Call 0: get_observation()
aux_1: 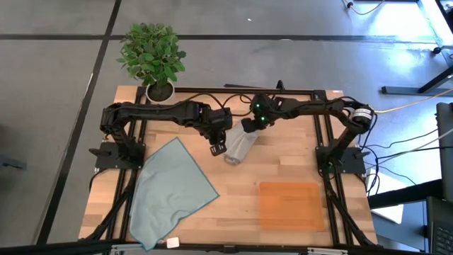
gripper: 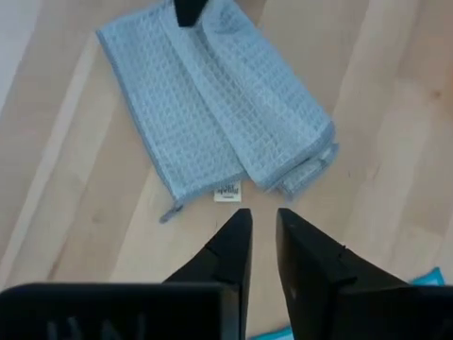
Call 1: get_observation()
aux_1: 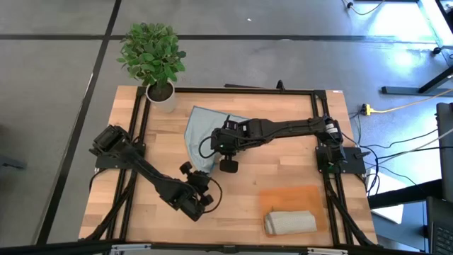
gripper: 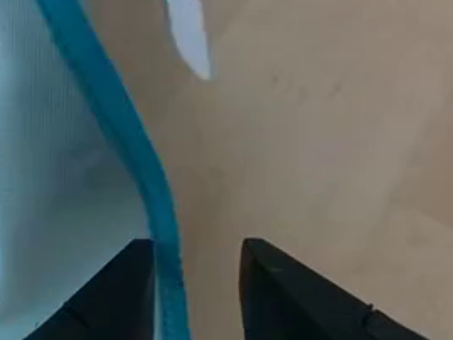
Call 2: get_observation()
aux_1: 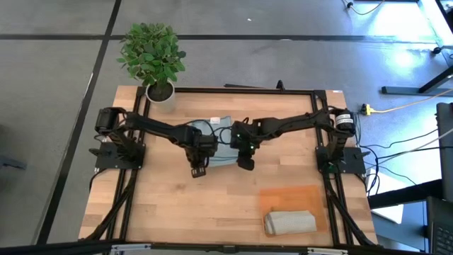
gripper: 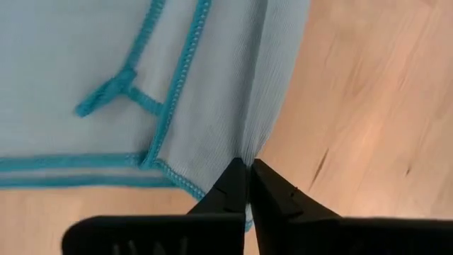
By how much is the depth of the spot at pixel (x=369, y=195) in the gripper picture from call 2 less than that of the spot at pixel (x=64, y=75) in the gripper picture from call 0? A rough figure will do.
10 centimetres
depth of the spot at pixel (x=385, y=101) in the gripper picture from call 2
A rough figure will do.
16 centimetres
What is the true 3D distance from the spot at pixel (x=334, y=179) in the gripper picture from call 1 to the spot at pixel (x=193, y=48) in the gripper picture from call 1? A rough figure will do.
9 centimetres
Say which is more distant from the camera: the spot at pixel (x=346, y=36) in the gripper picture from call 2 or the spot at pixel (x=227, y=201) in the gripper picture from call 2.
The spot at pixel (x=346, y=36) in the gripper picture from call 2
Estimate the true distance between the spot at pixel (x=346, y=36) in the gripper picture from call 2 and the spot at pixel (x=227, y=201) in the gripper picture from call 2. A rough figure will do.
13 centimetres
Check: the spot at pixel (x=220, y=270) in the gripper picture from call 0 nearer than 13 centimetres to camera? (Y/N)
Y
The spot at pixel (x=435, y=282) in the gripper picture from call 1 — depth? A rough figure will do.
19 centimetres
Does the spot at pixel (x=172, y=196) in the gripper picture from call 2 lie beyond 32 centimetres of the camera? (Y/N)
N
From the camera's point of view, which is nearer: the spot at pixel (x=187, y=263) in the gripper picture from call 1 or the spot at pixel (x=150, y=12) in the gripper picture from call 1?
The spot at pixel (x=187, y=263) in the gripper picture from call 1
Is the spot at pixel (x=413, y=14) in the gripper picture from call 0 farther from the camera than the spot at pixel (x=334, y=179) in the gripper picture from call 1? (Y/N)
Y
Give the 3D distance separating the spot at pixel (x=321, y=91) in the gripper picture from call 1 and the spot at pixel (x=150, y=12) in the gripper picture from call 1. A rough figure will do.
9 centimetres
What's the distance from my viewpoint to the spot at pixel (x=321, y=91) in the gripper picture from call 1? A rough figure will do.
24 centimetres
